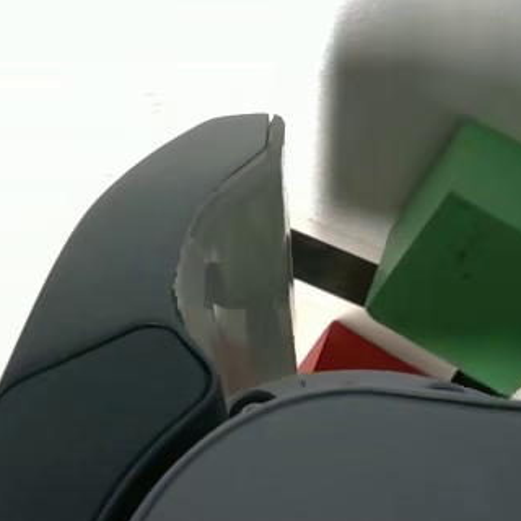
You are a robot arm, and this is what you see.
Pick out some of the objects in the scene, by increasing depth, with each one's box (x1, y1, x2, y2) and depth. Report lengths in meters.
black strip: [291, 230, 378, 306]; 0.197 m
red block: [298, 321, 423, 374]; 0.201 m

